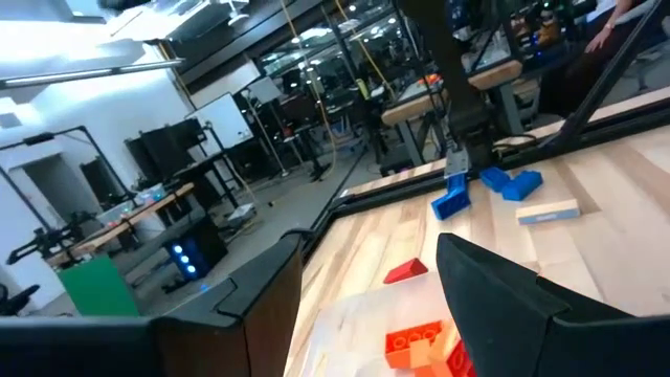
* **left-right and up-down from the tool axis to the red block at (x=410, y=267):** 9.1 cm right, 20.7 cm down
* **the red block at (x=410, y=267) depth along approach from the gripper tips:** 31.5 cm
